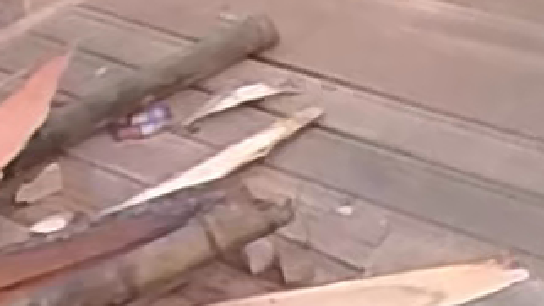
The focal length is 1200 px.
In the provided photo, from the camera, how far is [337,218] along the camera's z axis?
1929 mm

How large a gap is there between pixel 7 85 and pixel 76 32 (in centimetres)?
36.1

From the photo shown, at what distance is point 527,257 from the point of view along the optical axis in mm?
1829

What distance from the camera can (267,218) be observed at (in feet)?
5.887

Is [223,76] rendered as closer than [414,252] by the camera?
No

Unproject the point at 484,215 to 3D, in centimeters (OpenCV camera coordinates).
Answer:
(33.6, 9.9, 193.1)

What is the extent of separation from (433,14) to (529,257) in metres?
0.716

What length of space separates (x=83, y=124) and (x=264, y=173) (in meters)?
0.380

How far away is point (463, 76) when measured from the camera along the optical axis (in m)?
2.200

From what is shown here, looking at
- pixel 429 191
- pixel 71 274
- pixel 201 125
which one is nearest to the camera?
pixel 71 274

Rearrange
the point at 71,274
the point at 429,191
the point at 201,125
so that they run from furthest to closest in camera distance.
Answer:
1. the point at 201,125
2. the point at 429,191
3. the point at 71,274

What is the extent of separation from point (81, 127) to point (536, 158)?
806 mm

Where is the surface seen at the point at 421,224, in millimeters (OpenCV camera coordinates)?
(236, 112, 1920)

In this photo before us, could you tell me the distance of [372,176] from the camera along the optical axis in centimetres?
202.1

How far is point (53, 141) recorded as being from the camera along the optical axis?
2.165 meters

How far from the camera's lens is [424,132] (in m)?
2.105

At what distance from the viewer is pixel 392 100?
7.165 feet

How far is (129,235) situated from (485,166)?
23.97 inches

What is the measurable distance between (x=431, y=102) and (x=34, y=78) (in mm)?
755

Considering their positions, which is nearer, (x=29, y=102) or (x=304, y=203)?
(x=304, y=203)

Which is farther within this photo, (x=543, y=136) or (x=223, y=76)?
(x=223, y=76)

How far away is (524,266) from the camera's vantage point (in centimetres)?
181.4

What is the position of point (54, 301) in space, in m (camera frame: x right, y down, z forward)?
(-0.315, 0.216, 1.753)
